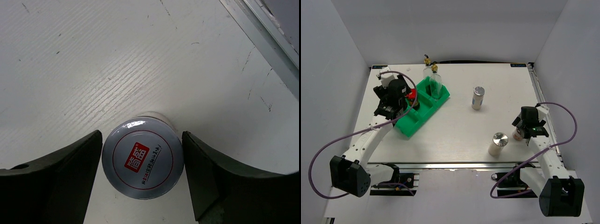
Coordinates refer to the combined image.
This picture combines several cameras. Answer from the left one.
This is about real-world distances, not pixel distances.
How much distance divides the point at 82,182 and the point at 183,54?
0.179 metres

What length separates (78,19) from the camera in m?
0.224

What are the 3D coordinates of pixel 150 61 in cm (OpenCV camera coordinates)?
(0.1, -6.5, 22.2)

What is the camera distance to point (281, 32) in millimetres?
230

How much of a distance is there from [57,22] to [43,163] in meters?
0.211

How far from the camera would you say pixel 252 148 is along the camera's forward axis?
0.724 ft

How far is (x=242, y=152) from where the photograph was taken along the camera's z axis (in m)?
0.221

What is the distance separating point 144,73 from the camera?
0.223m

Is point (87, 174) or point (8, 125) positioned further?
point (8, 125)

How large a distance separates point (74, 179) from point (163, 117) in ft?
0.455

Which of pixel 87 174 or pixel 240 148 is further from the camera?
pixel 240 148

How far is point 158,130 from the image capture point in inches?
4.99

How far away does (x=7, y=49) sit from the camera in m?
0.231

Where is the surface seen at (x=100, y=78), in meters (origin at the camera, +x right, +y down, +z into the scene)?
(-0.061, -0.045, 0.227)

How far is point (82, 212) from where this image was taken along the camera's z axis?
0.350 ft

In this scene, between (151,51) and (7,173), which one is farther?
(151,51)

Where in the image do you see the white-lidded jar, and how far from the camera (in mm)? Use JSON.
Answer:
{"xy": [142, 158], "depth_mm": 127}

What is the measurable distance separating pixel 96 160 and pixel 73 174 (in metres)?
0.040
